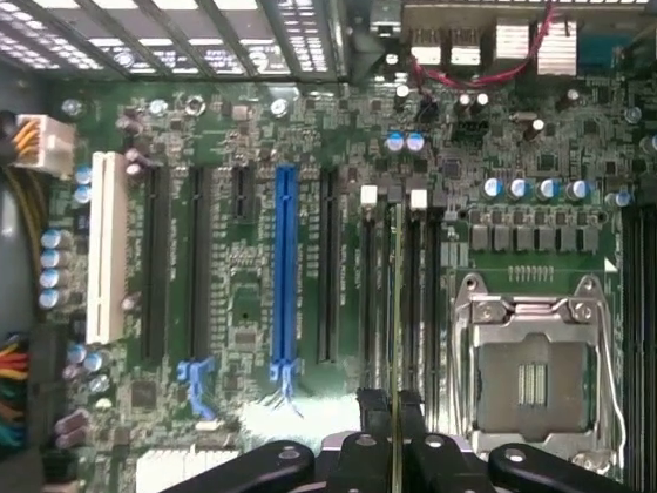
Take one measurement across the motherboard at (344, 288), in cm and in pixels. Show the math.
Actual span: about 26.8 cm
Edges: (48, 295), (623, 282)
Span in pixels = sqrt((623 - 48)^2 + (295 - 282)^2) = 575 px
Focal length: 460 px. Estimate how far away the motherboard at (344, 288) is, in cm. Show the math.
Depth = focal length * actual span / span in pixels = 460 * 26.8 / 575 = 21.4 cm
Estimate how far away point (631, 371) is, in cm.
21.3
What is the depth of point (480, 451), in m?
0.211
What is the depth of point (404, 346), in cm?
21.6
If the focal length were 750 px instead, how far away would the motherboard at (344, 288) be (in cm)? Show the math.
Depth = focal length * actual span / span in pixels = 750 * 26.8 / 575 = 35.0 cm
